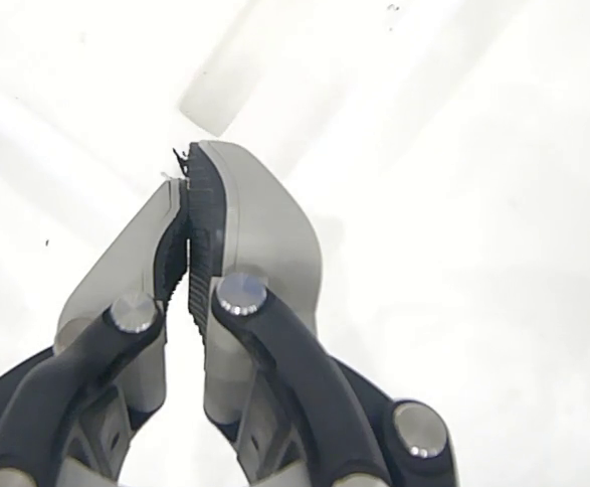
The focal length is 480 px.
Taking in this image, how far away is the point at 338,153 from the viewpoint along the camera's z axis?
0.194 metres

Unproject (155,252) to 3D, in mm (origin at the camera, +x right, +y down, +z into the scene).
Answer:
(-30, 2, 100)

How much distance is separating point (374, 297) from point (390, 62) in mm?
110

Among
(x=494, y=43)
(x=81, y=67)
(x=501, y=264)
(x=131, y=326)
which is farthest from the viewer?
(x=501, y=264)

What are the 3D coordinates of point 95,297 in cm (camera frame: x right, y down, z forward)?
(-3.8, 1.1, 8.8)

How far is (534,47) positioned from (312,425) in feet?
0.707

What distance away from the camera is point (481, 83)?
22.5 centimetres

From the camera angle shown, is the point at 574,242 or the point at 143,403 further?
the point at 574,242

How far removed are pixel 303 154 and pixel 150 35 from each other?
0.263 ft

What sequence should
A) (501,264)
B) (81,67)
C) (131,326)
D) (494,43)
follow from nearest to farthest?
(131,326) < (81,67) < (494,43) < (501,264)

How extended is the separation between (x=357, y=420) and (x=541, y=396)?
0.218 m

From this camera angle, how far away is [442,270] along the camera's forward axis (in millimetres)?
242

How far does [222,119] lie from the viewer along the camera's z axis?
0.634 feet

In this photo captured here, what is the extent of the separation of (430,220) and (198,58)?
0.130 m

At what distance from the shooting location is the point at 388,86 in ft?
0.618

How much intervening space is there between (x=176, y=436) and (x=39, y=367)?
0.657ft

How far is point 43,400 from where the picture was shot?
0.067 metres

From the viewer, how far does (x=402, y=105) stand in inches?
8.91

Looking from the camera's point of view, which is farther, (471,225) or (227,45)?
(471,225)

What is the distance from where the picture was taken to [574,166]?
235 millimetres

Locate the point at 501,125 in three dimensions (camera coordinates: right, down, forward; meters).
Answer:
(0.092, -0.053, 0.230)

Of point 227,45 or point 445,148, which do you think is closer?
point 227,45

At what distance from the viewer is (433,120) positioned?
0.228 m
